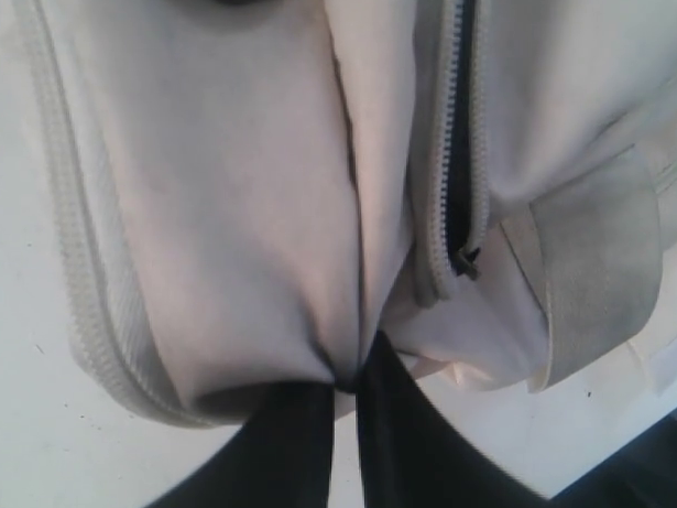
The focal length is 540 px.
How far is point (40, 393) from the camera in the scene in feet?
0.742

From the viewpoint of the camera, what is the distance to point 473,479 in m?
0.068

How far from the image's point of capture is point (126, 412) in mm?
238

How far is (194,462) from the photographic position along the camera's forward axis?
0.819 ft

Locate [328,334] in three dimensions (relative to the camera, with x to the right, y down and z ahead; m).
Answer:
(-0.002, 0.014, 0.096)

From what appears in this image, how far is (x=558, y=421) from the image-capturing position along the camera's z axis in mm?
315

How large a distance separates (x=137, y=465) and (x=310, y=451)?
0.196 m

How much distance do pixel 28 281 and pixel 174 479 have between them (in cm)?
10.6

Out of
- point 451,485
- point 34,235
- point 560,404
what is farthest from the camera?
point 560,404

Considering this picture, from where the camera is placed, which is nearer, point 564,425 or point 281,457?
point 281,457

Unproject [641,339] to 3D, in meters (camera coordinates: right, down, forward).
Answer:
(0.179, 0.051, 0.328)

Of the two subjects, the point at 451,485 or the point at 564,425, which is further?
the point at 564,425

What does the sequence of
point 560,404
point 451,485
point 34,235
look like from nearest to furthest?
1. point 451,485
2. point 34,235
3. point 560,404

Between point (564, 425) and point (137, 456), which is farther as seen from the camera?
point (564, 425)

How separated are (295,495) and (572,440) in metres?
0.301

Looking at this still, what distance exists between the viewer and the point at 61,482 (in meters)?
0.232

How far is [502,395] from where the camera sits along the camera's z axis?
0.981ft

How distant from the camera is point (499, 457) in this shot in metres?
0.303

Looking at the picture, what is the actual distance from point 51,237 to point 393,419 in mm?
187

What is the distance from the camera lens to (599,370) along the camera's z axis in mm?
320

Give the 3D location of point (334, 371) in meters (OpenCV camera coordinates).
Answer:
(-0.001, 0.021, 0.097)

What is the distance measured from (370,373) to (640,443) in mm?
313

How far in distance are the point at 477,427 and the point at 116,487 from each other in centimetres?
17.8
